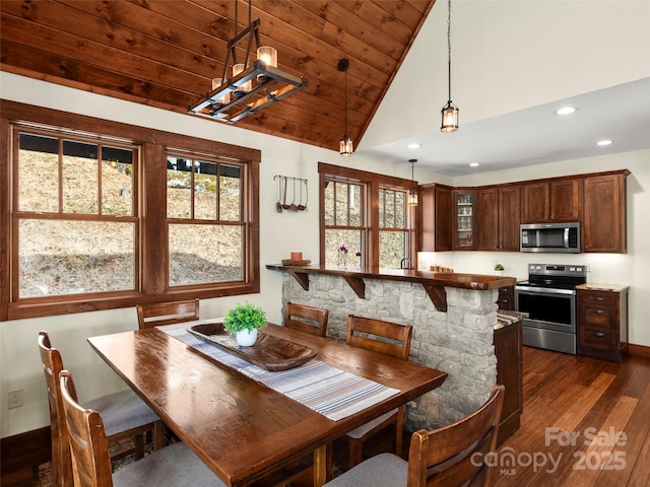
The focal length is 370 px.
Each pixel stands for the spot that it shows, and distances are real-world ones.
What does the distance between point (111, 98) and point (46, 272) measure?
4.79 feet

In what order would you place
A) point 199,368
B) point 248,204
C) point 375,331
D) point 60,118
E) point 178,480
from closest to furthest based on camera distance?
point 178,480 → point 199,368 → point 375,331 → point 60,118 → point 248,204

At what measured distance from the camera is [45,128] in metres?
2.75

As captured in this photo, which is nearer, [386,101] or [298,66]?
[298,66]

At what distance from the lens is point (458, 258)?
265 inches

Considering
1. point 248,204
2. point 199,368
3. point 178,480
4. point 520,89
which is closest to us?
point 178,480

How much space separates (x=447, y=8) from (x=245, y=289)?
360cm

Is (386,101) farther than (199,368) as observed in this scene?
Yes

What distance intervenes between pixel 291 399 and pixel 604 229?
515 centimetres

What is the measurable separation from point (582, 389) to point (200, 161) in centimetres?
445

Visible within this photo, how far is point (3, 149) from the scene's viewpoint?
100.0 inches

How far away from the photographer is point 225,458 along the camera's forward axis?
1.09 metres

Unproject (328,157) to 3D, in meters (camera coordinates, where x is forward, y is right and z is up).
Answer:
(4.62, 0.04, 1.07)

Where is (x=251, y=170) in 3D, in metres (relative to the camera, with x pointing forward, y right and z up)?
(3.92, -0.78, 0.77)

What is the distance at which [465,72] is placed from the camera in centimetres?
368

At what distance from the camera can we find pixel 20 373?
262 centimetres

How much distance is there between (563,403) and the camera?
3402mm

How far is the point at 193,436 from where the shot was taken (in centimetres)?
121

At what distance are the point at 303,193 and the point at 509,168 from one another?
3.71 meters

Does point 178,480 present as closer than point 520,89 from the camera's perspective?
Yes

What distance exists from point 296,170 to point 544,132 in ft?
9.02

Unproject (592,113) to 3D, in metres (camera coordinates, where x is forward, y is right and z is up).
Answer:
(3.40, 2.46, 1.20)

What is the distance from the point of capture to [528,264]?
19.1 ft
